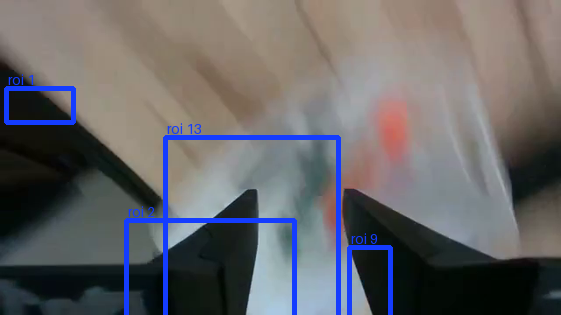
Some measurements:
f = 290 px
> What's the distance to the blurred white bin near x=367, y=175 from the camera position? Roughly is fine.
253 millimeters.
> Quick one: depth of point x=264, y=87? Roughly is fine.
216 millimeters.
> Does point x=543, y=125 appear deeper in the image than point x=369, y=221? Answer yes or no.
Yes.
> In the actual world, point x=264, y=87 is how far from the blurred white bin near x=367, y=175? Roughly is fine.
120 millimeters.
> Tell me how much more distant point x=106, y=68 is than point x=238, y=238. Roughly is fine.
133 millimeters.
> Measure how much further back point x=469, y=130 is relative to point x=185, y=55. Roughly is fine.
37 millimeters.
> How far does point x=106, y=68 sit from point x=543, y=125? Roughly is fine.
353 millimeters.
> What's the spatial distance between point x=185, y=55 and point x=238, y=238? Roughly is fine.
171 millimeters.
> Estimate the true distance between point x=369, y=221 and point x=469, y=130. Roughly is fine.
210 millimeters.
